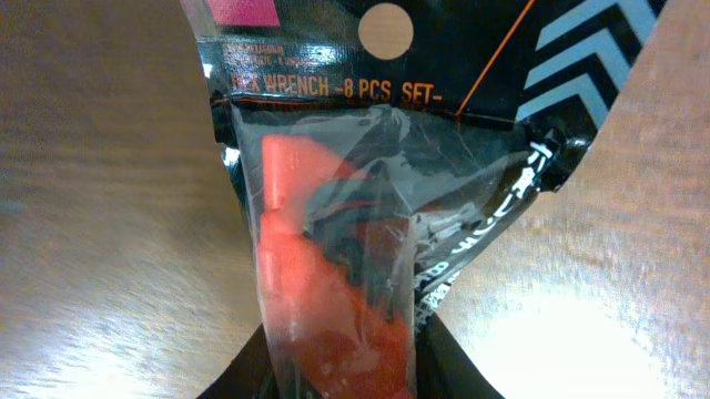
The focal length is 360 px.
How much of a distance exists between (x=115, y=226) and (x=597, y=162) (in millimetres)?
201

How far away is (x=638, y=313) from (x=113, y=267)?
0.735 feet

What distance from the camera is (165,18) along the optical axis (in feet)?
0.47

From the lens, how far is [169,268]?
0.16 meters

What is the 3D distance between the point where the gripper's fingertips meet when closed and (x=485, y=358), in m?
0.09

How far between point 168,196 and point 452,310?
13.0 centimetres

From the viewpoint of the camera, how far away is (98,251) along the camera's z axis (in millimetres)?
159

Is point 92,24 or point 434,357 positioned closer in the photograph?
point 434,357

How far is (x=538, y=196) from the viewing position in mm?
141

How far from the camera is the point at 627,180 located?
0.455 ft

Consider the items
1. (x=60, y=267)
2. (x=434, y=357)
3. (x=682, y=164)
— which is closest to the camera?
(x=434, y=357)

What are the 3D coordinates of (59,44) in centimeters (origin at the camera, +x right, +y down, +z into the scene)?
(-12.1, -6.4, 14.8)

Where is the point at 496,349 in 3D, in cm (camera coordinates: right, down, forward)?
(6.1, 6.4, 15.1)

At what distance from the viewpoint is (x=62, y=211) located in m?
0.16

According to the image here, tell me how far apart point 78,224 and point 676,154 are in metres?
0.25

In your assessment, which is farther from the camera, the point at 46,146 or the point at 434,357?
the point at 46,146

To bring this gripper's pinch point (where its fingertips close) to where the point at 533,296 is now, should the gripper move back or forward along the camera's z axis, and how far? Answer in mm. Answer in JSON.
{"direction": "forward", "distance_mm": 53}

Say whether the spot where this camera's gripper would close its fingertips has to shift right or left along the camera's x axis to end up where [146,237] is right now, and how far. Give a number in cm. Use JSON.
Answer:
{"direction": "left", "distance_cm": 8.9}

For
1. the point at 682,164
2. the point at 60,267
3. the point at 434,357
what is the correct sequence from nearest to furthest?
the point at 434,357 → the point at 682,164 → the point at 60,267

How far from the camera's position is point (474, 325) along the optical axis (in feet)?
0.49

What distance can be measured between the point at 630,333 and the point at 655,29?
119 millimetres

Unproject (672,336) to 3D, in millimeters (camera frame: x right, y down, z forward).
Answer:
(131, 56, 145)

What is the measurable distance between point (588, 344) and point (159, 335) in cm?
18.6

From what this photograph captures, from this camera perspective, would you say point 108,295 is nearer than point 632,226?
No

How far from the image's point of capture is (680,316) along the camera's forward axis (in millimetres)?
144

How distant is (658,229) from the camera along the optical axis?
0.14 meters

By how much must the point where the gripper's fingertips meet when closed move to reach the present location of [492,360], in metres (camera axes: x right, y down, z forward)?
(0.060, 0.034, 0.057)
